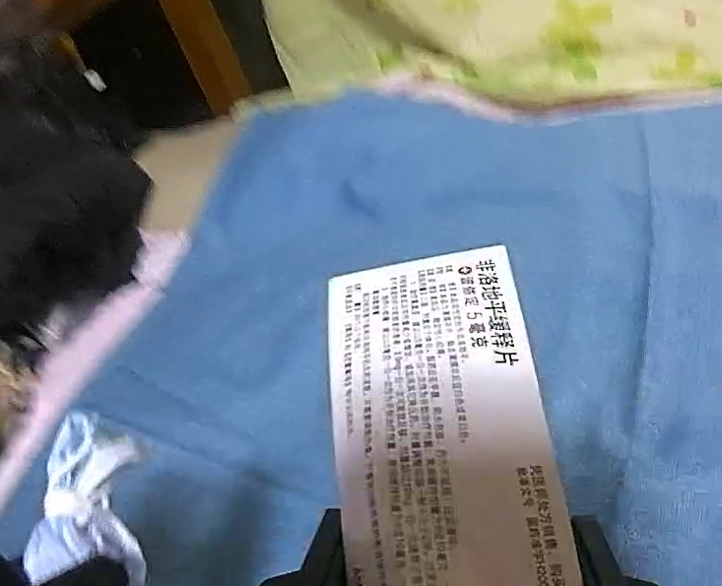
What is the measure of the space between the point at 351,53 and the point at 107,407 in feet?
2.493

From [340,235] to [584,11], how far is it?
0.459 meters

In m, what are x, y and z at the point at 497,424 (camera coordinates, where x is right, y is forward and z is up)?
(0.026, 0.113, -0.025)

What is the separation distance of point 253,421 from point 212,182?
0.414 metres

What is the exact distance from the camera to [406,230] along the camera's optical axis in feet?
1.761

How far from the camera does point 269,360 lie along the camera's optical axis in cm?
46.2

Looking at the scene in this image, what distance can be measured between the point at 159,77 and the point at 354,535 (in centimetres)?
111.1

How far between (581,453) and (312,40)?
974 millimetres

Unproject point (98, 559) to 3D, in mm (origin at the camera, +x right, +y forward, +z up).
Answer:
(-90, 172, -83)

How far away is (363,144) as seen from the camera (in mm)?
655

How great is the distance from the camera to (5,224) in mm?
614

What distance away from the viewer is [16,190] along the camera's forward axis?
2.131 feet

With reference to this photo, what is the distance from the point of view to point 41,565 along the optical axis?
0.564 ft

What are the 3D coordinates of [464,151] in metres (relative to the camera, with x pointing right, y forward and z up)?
(0.103, 0.609, 0.148)

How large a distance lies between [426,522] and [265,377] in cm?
35.4

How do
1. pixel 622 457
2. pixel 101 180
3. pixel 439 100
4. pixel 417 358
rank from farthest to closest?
pixel 101 180, pixel 439 100, pixel 622 457, pixel 417 358

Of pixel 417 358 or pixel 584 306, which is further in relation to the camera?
pixel 584 306

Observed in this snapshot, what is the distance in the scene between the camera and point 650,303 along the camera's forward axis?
1.077ft

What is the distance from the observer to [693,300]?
31.7 centimetres

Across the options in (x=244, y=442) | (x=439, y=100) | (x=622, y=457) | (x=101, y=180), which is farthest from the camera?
(x=101, y=180)

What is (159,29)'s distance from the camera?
0.980 m

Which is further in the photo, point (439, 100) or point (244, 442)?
point (439, 100)

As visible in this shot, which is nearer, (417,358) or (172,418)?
(417,358)
